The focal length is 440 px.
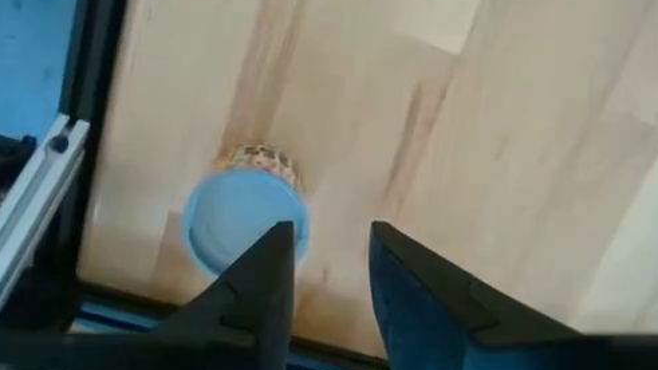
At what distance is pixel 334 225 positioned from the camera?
0.280 metres

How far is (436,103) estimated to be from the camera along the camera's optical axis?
26.1 cm

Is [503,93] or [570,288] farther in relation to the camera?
[570,288]

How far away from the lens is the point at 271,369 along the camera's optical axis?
0.064 meters

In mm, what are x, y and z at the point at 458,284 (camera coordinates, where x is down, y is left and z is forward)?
(16, -21, 72)

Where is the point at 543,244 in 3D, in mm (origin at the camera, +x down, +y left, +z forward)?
(38, -139, 295)

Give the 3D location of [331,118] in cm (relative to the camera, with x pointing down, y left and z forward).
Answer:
(-4.0, -0.1, 25.9)

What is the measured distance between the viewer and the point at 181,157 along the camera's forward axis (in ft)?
0.851

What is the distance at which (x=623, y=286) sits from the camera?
0.309 metres

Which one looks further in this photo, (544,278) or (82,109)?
(544,278)

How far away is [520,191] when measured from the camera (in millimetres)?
282

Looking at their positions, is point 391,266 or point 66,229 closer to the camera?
point 391,266

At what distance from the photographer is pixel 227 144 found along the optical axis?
260 millimetres

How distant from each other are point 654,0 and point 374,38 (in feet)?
0.522

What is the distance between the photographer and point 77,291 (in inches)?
10.57

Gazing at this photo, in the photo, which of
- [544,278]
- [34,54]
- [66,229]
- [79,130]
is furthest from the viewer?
[34,54]

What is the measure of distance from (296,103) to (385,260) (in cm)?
17.3

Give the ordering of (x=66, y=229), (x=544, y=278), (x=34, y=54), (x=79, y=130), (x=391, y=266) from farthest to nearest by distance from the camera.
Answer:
(x=34, y=54), (x=544, y=278), (x=66, y=229), (x=79, y=130), (x=391, y=266)

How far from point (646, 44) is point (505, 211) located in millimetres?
124

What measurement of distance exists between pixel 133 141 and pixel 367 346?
20.9cm

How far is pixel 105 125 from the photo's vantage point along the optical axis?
0.251 meters

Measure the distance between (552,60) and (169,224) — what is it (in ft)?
0.828

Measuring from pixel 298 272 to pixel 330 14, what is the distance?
163mm
